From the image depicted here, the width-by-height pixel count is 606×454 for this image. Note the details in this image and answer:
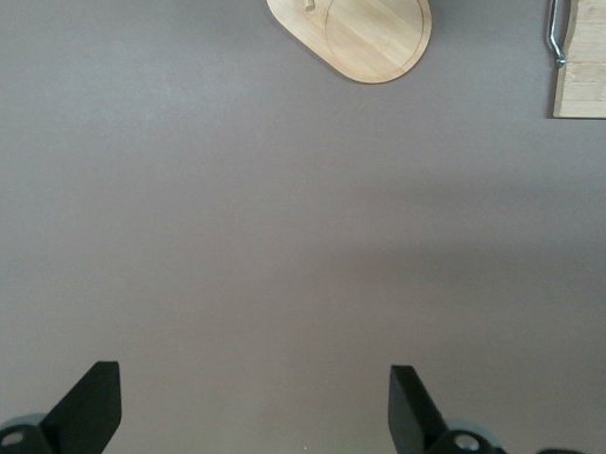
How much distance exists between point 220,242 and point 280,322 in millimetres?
142

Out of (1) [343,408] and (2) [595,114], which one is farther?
(1) [343,408]

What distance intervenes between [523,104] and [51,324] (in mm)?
714

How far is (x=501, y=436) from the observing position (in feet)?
2.249

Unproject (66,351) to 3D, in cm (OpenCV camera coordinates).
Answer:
(-34.8, 18.3, 65.6)

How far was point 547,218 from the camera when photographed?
0.617m

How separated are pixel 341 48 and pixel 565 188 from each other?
34.5 centimetres

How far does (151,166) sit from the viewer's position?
1.971ft

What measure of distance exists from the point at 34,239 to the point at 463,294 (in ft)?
1.973

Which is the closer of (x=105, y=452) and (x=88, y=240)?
(x=88, y=240)

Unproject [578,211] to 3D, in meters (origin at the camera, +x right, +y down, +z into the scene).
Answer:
(0.365, -0.021, 0.616)

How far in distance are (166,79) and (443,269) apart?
0.447m

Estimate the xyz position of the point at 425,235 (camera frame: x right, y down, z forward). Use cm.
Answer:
(16.4, 1.2, 62.2)

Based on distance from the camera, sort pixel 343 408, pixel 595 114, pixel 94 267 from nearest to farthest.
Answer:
pixel 595 114, pixel 94 267, pixel 343 408

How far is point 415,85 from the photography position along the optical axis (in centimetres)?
58.1

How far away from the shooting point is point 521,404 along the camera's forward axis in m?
0.674

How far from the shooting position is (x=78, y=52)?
570 millimetres

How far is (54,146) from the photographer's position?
23.40 inches

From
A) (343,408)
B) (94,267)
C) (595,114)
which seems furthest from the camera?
(343,408)

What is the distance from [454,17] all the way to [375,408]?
544 millimetres

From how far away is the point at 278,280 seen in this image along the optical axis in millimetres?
634

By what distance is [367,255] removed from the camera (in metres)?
0.627

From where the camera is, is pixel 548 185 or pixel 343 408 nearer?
pixel 548 185
